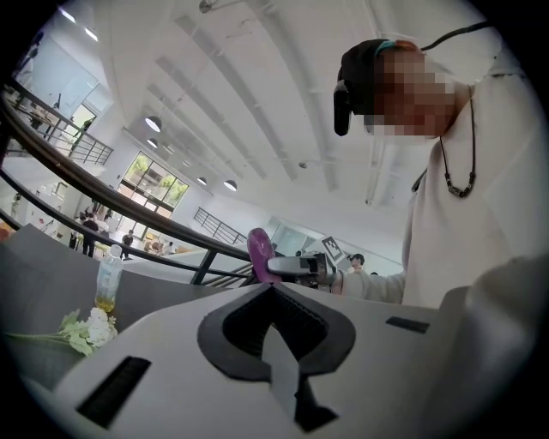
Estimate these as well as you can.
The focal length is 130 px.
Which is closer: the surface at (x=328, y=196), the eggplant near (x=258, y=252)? The eggplant near (x=258, y=252)
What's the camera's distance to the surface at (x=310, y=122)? 2.09 metres
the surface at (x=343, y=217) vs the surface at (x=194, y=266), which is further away The surface at (x=343, y=217)
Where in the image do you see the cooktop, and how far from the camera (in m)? Not in this picture
